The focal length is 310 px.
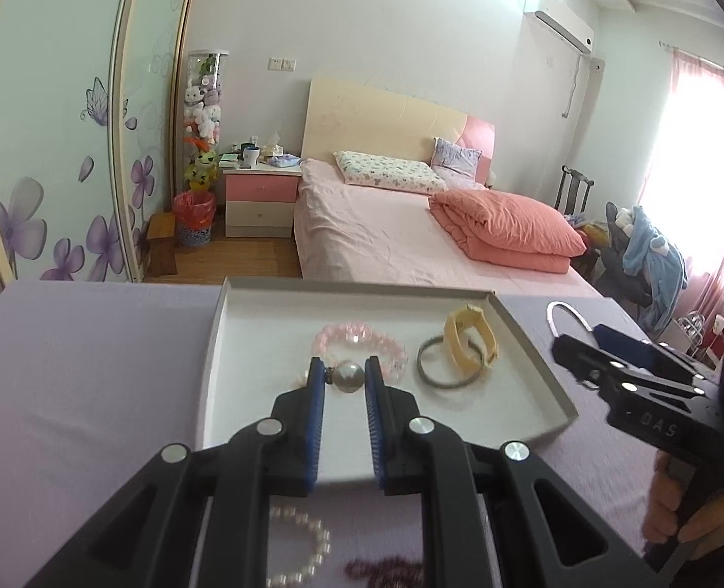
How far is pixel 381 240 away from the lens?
3.981 feet

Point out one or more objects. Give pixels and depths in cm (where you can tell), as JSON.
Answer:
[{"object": "dark red bead bracelet", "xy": [392, 580]}, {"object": "pink bead bracelet", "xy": [362, 337]}, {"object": "grey tray", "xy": [216, 346], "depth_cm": 24.6}, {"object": "white pearl bracelet", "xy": [311, 544]}, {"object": "yellow watch", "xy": [464, 346], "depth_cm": 32.7}, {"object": "grey bangle", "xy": [427, 378]}]

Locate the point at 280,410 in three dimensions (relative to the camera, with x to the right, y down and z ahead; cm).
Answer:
(-2.2, 3.3, 8.1)

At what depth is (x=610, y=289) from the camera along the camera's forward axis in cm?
168.8

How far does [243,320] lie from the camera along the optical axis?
296 mm

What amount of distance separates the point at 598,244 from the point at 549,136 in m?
1.201

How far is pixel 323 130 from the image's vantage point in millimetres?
1838

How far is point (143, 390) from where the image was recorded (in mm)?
205

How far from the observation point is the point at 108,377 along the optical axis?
201 mm

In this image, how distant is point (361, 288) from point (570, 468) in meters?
0.299

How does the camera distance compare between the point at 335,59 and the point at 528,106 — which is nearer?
the point at 335,59

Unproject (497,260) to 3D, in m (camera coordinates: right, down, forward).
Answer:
(0.590, -0.145, 1.265)

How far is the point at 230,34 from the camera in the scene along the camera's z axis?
1.319 metres

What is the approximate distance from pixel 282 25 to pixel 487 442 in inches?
87.58

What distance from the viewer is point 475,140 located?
2126 mm

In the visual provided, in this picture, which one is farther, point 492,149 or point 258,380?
point 492,149

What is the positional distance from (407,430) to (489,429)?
0.749ft

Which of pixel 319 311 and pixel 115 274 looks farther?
pixel 115 274
